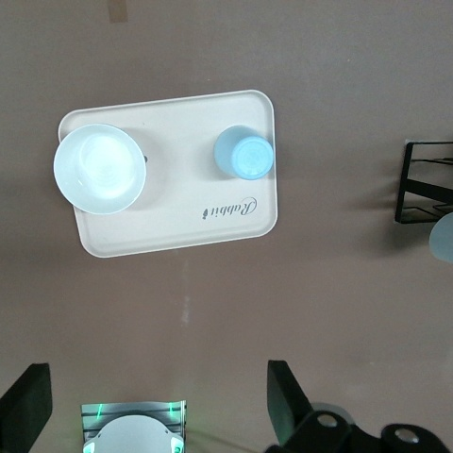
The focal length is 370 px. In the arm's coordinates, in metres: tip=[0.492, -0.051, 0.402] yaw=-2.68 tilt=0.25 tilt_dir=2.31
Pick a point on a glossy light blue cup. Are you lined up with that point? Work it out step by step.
Glossy light blue cup: at (243, 153)
Spot straight below the gripper: (157, 183)
Gap right in the image ≈ 0.110 m
Gap up in the image ≈ 0.053 m
Image right, in the arm's axes = (cos(yaw), sin(yaw)) = (cos(-2.68), sin(-2.68)) = (-0.895, -0.445)
Image up, in the arm's axes = (-sin(yaw), cos(yaw)) = (0.445, -0.895)
Move = gap right * image right + gap up * image up = 0.110 * (-0.895, -0.445) + 0.053 * (0.445, -0.895) = (-0.075, -0.096) m
Goal = tip + move = (0.492, -0.051) + (-0.075, -0.096) = (0.417, -0.147) m
Length of the move = sqrt((-0.075)^2 + (-0.096)^2) = 0.122 m
Lined up (within 0.02 m)? 0.122 >= 0.02, so no
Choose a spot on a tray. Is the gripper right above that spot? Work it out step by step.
Tray: at (191, 205)
Spot straight below the gripper: (157, 183)
Gap right in the image ≈ 0.051 m
Gap up in the image ≈ -0.034 m
Image right, in the arm's axes = (cos(yaw), sin(yaw)) = (cos(-2.68), sin(-2.68)) = (-0.895, -0.445)
Image up, in the arm's axes = (-sin(yaw), cos(yaw)) = (0.445, -0.895)
Move = gap right * image right + gap up * image up = 0.051 * (-0.895, -0.445) + (-0.034) * (0.445, -0.895) = (-0.061, 0.008) m
Goal = tip + move = (0.492, -0.051) + (-0.061, 0.008) = (0.431, -0.043) m
Length of the move = sqrt((-0.061)^2 + 0.008^2) = 0.062 m
Lined up (within 0.02 m)? 0.062 >= 0.02, so no
